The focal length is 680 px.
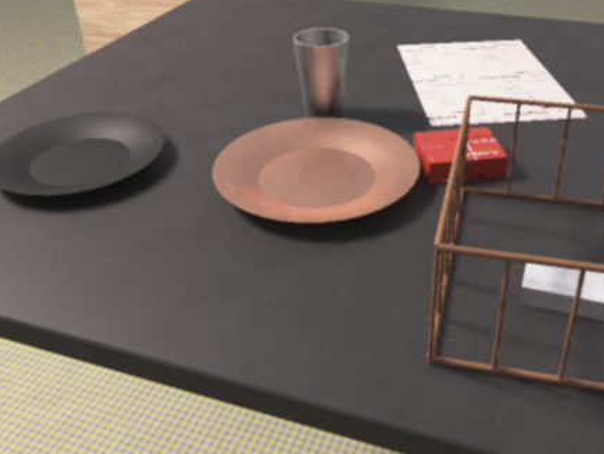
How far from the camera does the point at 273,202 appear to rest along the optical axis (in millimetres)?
724

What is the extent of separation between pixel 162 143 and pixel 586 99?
57.5 cm

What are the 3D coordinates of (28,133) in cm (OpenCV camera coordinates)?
(-33.8, -11.7, 86.2)

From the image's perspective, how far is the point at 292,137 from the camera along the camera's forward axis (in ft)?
2.727

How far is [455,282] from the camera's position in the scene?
0.609m

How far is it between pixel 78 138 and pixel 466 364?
58.0cm

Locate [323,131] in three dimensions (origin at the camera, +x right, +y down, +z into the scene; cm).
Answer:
(2.7, -11.9, 83.6)

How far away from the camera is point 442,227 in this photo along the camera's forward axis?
0.483 metres

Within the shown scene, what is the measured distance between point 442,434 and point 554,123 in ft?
1.709

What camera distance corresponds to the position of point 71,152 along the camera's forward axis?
0.842 meters

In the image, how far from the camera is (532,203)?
70.5 centimetres

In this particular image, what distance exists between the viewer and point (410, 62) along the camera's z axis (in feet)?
3.422

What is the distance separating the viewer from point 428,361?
1.744 ft

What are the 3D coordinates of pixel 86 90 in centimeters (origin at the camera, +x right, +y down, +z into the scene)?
(-31.4, -20.0, 100.6)

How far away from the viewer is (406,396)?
0.508 metres
